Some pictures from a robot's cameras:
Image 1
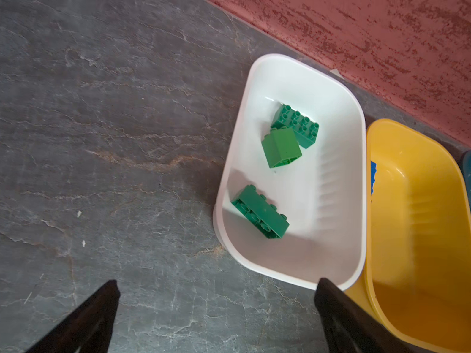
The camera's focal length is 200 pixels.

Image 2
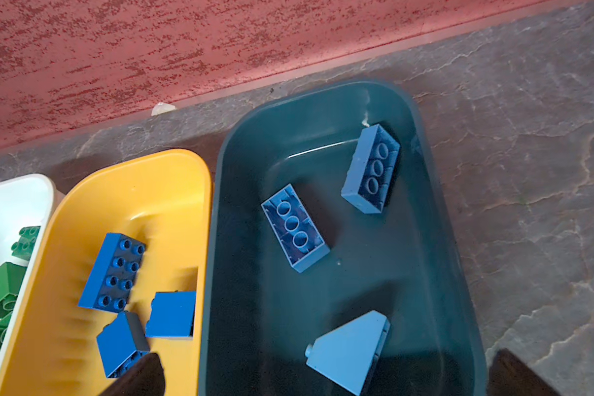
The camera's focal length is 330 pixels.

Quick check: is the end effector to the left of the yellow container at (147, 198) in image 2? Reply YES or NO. NO
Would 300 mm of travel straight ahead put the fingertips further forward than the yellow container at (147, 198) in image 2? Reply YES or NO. YES
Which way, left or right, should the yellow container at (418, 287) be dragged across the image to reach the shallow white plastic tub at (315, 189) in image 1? left
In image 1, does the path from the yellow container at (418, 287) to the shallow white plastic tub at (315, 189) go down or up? up
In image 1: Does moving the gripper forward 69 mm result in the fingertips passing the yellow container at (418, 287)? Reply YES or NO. NO
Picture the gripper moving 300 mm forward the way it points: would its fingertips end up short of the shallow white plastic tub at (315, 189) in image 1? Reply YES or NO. NO
